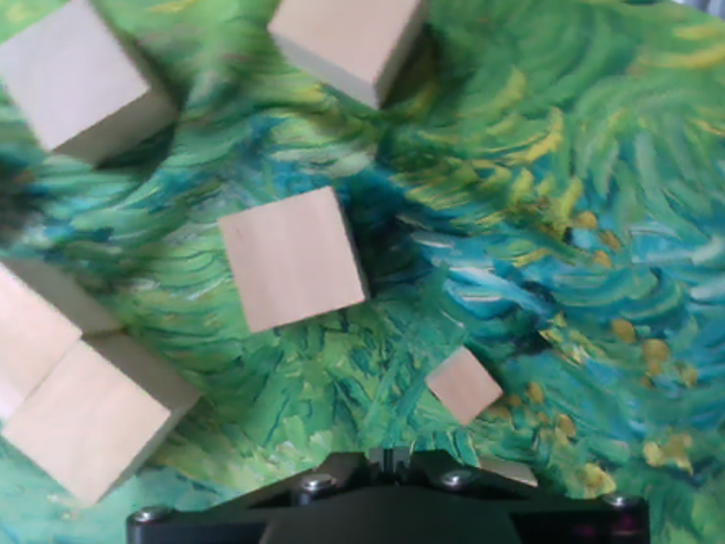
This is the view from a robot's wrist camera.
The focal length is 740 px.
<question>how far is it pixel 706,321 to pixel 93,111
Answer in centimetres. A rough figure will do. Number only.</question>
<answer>34</answer>
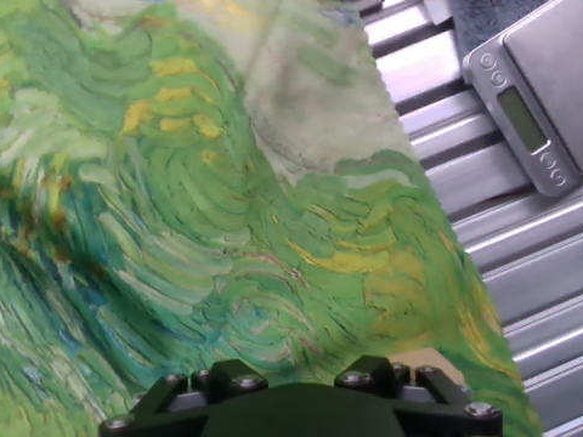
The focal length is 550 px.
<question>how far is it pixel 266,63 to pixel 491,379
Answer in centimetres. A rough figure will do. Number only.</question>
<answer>25</answer>
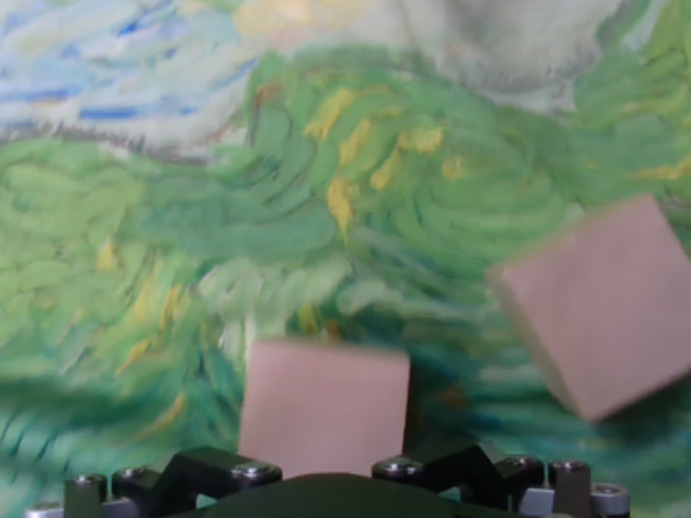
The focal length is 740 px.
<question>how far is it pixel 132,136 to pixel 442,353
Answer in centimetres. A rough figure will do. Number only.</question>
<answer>16</answer>
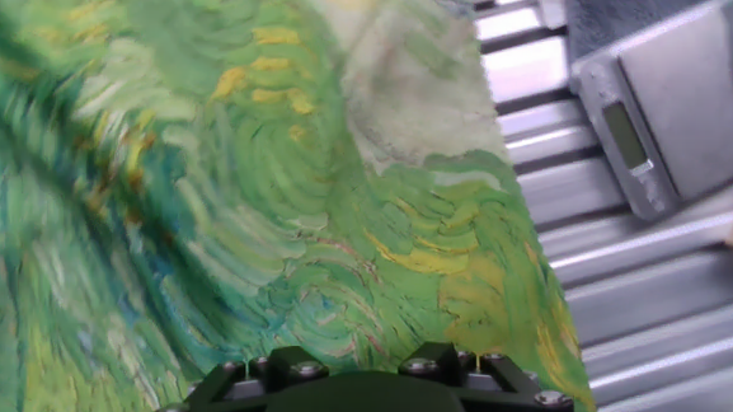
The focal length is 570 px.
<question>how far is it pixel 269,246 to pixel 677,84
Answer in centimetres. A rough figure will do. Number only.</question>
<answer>26</answer>
